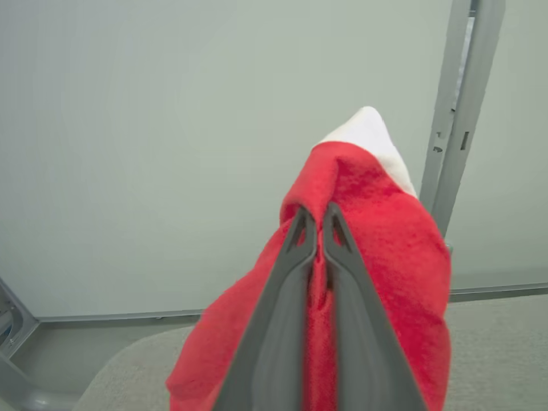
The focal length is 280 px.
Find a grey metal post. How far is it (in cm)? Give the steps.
Position in the image: (458, 115)
Opposite edges: (434, 111), (478, 119)
Apparent size = √((478 - 434)² + (119 - 111)²) = 45 px
Physical size ≈ 7.9 cm
Distance = focal length × physical size / apparent size = 280 × 7.9 / 45 = 49.2 cm
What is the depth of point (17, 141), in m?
0.48
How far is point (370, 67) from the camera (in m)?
0.43
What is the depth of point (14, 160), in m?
0.50
